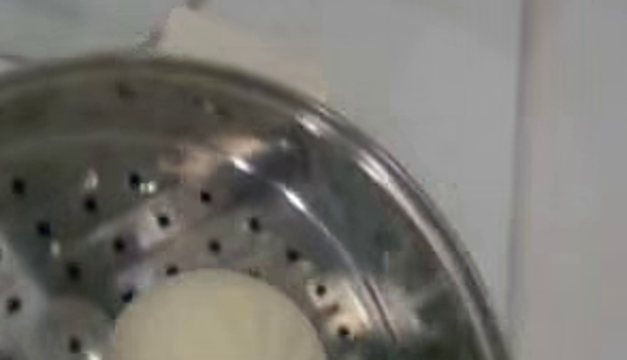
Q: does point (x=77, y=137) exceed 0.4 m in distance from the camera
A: no
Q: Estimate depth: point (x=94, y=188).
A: 0.311 m
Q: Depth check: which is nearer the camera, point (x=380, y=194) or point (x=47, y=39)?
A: point (x=380, y=194)
